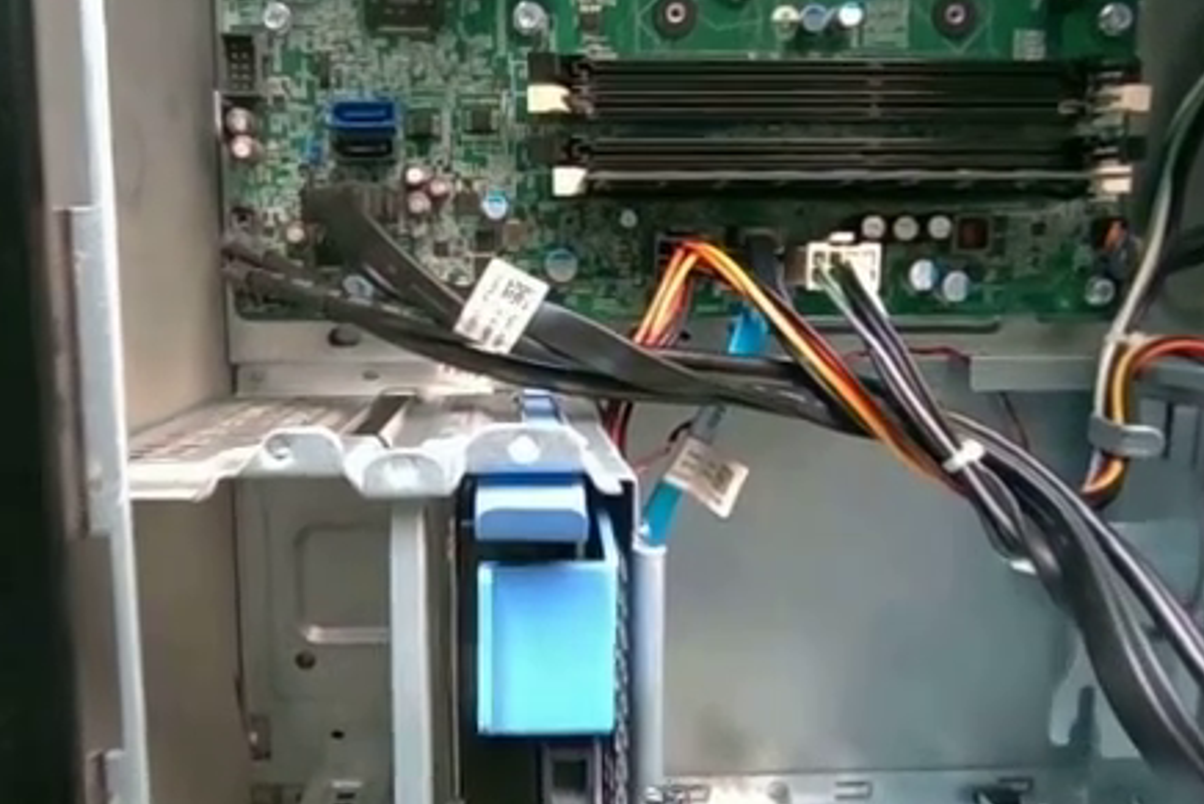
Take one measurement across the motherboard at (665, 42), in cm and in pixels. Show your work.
Physical size ≈ 24.2 cm
Edges: (222, 42), (1136, 42)
Size in pixels = 1136 − 222 = 914 px
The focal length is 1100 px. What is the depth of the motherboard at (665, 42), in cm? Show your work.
Distance = focal length × physical size / size in pixels = 1100 × 24.2 / 914 = 29.1 cm
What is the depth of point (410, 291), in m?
0.235
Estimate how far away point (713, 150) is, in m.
0.281
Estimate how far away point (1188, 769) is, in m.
0.207
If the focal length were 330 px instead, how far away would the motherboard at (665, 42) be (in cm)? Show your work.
Distance = focal length × physical size / size in pixels = 330 × 24.2 / 914 = 8.7 cm
